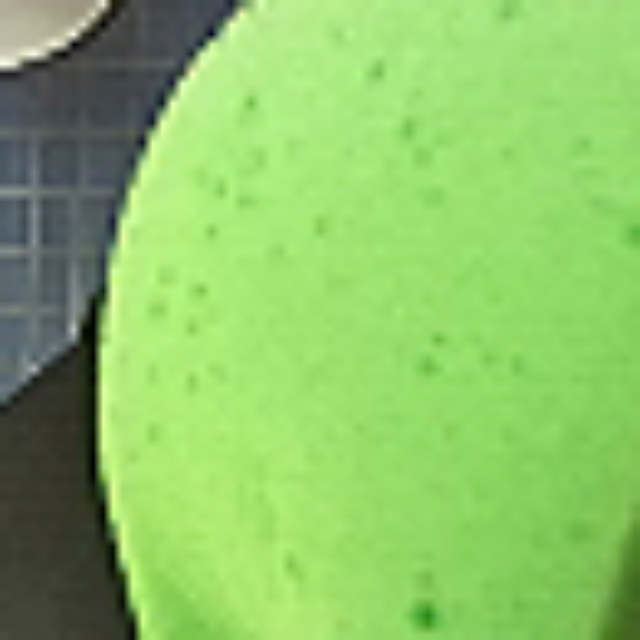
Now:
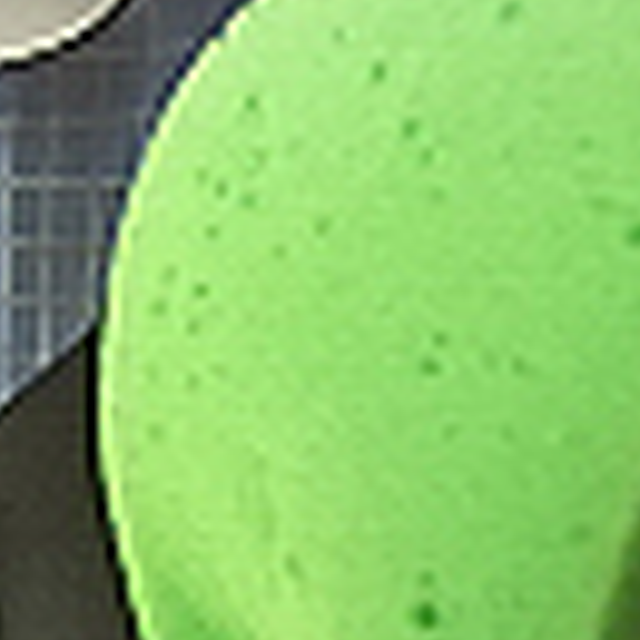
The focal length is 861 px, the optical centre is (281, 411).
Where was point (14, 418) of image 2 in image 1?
[2, 427]
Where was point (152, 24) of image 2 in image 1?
[141, 34]
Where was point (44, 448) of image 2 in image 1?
[26, 459]
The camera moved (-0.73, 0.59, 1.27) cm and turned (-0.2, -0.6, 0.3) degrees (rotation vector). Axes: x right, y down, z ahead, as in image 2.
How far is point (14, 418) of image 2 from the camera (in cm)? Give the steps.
Same point in image 1: (2, 427)
Lens distortion: small
With the camera's turn undone = (2, 427) rotated by (0.2, 0.6, -0.3) degrees = (12, 425)
Shift in y = 425 - 418 = 7 px, too small to triangulate
Depth by eye ≈ 47.4 cm
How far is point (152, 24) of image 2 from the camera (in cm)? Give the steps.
Same point in image 1: (141, 34)
Lens distortion: small
With the camera's turn undone = (141, 34) rotated by (0.2, 0.6, -0.3) degrees = (148, 32)
Shift in y = 32 - 24 = 8 px, too small to triangulate
Depth by eye ≈ 67.5 cm
